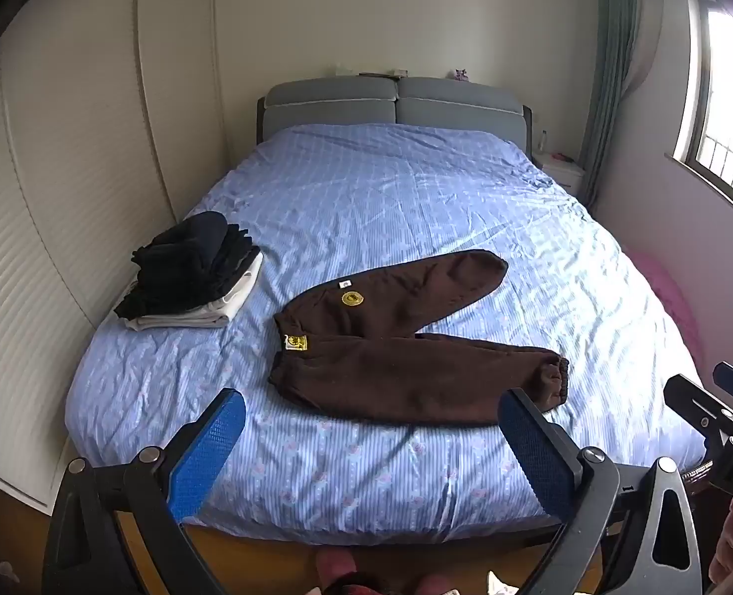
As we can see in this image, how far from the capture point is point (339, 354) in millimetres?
518

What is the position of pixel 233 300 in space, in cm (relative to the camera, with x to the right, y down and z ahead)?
(-28.9, 0.7, 61.8)

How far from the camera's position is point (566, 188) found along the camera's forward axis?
1835 millimetres

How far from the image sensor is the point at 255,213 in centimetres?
95.5

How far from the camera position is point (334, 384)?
0.482 metres

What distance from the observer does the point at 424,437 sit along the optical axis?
0.438 meters

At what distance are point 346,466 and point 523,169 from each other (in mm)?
1564

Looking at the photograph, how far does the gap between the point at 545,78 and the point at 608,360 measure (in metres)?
2.217

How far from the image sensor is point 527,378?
1.603 feet

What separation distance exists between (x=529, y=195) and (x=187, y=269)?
1228 mm

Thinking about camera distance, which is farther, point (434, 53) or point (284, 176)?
point (434, 53)

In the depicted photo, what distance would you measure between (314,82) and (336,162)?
94.1 centimetres

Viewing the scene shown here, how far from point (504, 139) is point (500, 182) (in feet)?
2.409

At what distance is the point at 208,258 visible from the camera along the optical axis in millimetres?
558

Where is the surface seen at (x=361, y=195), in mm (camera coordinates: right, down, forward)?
(-17, -351, 1012)

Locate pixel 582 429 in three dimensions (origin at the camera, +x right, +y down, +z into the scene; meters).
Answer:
(0.393, 0.238, 0.413)

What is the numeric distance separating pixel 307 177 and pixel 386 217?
475 mm

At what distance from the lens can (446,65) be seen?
1645 mm

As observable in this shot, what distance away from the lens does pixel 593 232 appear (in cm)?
89.6

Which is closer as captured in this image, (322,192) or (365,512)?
(365,512)

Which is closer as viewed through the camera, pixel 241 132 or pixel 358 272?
pixel 358 272

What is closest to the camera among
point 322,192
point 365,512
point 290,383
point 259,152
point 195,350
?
point 365,512

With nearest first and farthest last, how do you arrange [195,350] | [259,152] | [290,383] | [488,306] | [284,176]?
1. [290,383]
2. [195,350]
3. [488,306]
4. [284,176]
5. [259,152]
